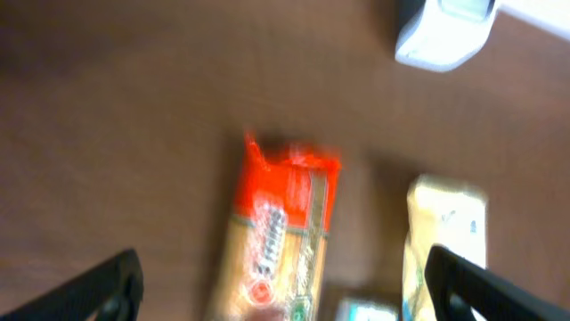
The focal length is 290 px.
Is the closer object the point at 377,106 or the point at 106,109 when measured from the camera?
the point at 106,109

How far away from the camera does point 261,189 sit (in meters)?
0.230

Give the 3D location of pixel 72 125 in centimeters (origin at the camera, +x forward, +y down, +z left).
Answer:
(22.7, -2.9, 17.0)

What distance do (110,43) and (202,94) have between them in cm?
8.6

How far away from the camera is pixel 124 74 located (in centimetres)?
24.5

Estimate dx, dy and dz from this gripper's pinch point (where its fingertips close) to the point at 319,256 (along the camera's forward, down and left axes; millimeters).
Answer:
(141, 44, -28)

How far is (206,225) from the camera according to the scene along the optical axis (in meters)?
0.247

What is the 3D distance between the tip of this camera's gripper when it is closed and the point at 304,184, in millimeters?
147

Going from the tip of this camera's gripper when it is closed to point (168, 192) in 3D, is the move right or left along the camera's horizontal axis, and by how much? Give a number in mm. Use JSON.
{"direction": "left", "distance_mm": 98}

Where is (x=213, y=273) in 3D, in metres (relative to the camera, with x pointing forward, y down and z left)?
(0.243, 0.094, 0.062)

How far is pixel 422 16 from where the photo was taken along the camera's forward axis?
11.43 inches

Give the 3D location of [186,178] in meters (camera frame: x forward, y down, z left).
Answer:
(0.248, 0.015, 0.086)

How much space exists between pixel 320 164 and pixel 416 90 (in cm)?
17.5

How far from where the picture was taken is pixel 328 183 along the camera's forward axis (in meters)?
0.250

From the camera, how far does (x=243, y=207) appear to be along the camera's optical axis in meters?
0.227

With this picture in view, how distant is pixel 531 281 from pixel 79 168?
50.2cm

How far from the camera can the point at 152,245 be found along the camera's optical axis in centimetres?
23.2

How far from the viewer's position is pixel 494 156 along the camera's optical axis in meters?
0.365

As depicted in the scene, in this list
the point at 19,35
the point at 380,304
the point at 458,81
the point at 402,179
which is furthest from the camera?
the point at 458,81

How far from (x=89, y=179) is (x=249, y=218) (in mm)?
130

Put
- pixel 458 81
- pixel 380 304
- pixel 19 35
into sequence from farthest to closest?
1. pixel 458 81
2. pixel 380 304
3. pixel 19 35

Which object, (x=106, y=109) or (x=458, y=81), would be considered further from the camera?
(x=458, y=81)

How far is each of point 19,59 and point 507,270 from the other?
53.2 cm

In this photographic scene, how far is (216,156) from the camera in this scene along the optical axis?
0.848 feet

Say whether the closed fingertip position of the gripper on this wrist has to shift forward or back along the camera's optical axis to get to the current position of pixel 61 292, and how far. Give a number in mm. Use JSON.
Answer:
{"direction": "back", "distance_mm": 27}

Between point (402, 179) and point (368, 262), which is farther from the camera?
point (402, 179)

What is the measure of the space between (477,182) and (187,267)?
34.0 cm
